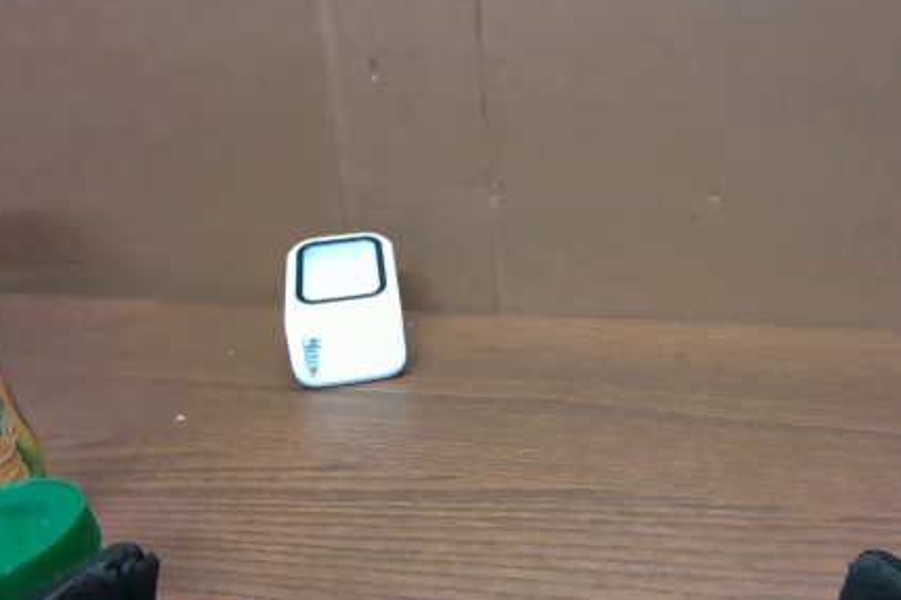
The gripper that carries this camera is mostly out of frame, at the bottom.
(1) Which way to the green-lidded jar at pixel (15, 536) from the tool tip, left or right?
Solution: left
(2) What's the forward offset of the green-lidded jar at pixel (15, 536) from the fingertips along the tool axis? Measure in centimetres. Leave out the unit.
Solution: 13.8
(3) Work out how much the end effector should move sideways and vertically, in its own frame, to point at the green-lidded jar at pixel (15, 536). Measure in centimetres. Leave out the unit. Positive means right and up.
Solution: [-20.0, -11.4]
